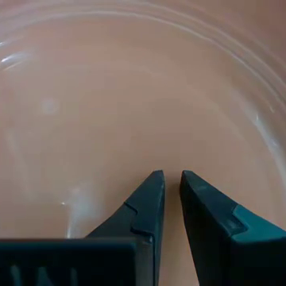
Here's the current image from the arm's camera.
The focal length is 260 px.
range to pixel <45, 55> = 4.6 in
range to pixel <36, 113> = 4.4 in
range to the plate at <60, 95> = 4.5 in
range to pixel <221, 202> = 3.0 in
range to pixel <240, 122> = 4.7 in
